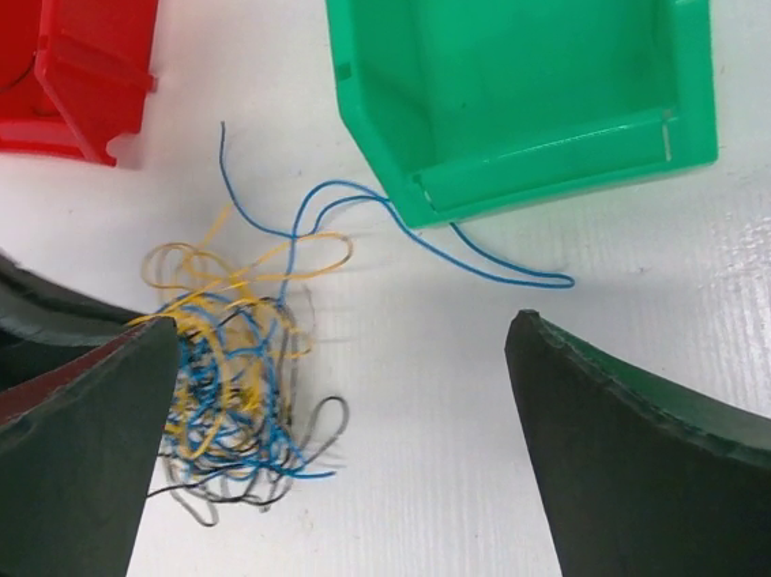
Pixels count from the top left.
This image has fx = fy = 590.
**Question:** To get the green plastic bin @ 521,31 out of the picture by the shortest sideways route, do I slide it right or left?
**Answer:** Right.

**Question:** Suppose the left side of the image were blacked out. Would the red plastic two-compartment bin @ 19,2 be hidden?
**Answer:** Yes.

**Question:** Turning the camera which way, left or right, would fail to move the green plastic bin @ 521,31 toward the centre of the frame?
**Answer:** Left.

